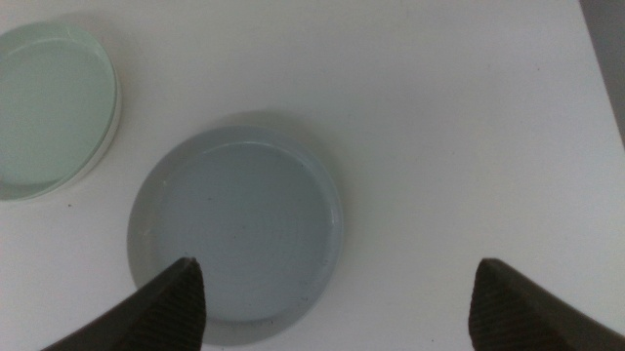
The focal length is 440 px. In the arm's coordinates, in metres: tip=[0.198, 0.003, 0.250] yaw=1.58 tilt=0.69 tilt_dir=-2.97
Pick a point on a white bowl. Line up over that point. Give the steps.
White bowl: pixel (110, 136)
Where the gripper would land: (360, 316)
Error right in the image: about -0.229 m
Error up in the image: about 0.161 m
Image right, in the arm's axes = (cos(yaw), sin(yaw)) = (cos(1.58), sin(1.58)) = (-0.009, 1.000)
Image up, in the arm's axes = (-sin(yaw), cos(yaw)) = (-1.000, -0.009)
Move = error right * image right + error up * image up = -0.229 * (-0.009, 1.000) + 0.161 * (-1.000, -0.009) = (-0.159, -0.230) m
New position = tip + move = (0.198, 0.003) + (-0.159, -0.230) = (0.039, -0.227) m
Length of the move = sqrt((-0.159)^2 + (-0.230)^2) = 0.280 m
Lined up before the move (within 0.02 m)? 0.280 >= 0.02, so no
